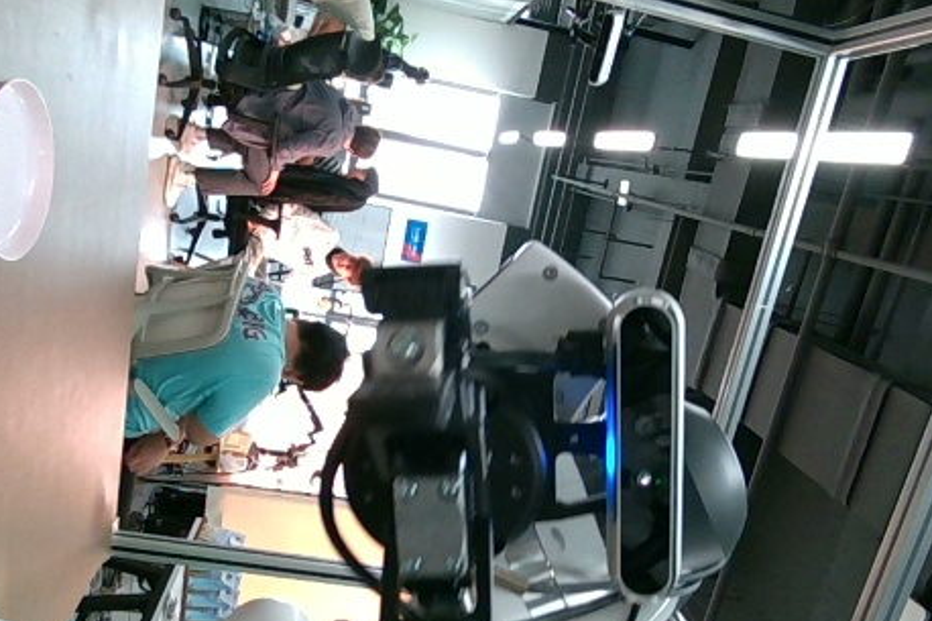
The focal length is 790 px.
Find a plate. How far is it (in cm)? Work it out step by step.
Location: (7, 155)
Edge pixels: (7, 82), (7, 259)
Size in pixels = 259 − 82 = 177 px
Real size ≈ 17.5 cm
Depth = focal length × real size / size in pixels = 790 × 17.5 / 177 = 78.1 cm
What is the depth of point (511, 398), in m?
0.279
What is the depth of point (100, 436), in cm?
130.9
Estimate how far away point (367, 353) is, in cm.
17.6
